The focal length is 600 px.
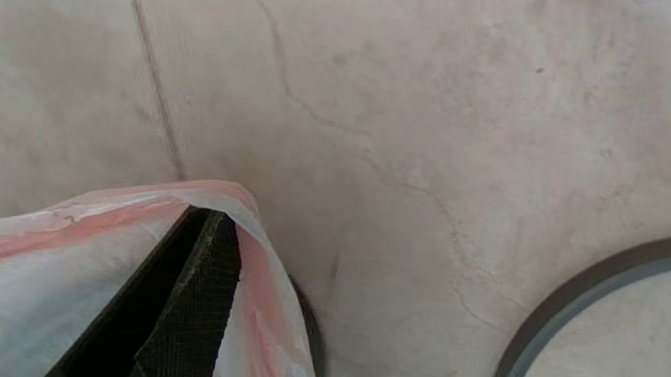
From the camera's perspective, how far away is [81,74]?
0.341 meters

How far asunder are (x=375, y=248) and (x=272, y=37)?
0.124 m

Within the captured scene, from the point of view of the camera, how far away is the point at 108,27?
0.331 metres

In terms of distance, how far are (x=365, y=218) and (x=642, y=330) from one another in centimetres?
17.7

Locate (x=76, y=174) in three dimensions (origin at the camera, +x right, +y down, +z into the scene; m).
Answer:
(-0.141, -0.007, 0.357)

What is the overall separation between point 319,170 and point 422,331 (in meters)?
0.112

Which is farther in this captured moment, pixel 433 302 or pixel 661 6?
pixel 433 302

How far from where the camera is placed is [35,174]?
36.6 centimetres

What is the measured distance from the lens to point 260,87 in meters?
0.321

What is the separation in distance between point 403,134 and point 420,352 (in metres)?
0.132

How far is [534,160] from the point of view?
307mm

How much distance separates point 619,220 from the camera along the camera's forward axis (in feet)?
1.010

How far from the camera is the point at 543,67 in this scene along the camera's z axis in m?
0.294

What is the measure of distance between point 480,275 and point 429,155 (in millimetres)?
75

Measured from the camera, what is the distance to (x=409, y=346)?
35.0cm

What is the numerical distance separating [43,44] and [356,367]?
24.6 centimetres

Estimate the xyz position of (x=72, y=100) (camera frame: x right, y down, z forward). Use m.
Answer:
(-0.138, -0.047, 0.347)

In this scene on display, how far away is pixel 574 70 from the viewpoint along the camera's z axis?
0.291 m

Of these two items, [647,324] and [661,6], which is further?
[647,324]

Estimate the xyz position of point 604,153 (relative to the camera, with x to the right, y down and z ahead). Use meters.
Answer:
(0.142, -0.019, 0.300)
